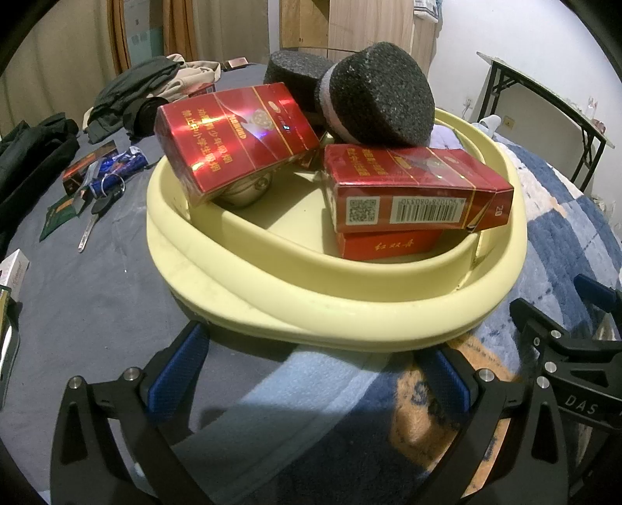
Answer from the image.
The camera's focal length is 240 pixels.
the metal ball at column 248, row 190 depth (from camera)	5.6 in
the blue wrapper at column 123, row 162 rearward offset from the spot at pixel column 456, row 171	3.9 in
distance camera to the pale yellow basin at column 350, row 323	2.8 in
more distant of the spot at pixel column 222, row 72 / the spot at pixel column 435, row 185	the spot at pixel column 222, row 72
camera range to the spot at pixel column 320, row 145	6.3 in
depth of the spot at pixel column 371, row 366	3.4 in
